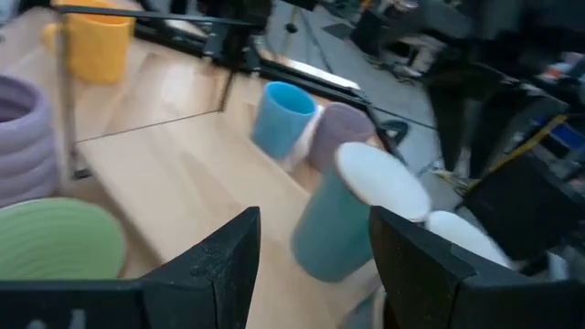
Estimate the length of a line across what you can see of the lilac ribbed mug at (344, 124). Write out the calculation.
True span ≈ 11.2 cm
Opposite edges: (310, 147), (363, 112)
Apparent span = √((363 - 310)² + (147 - 112)²) = 64 px
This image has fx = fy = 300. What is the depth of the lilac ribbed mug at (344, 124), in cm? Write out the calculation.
Depth = focal length · true span / apparent span = 300 · 11.2 / 64 = 52.5 cm
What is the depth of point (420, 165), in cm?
261.9
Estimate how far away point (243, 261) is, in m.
0.08
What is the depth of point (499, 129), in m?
0.23
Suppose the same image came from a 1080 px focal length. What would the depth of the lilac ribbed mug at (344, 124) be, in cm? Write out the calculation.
Depth = focal length · true span / apparent span = 1080 · 11.2 / 64 = 189.0 cm
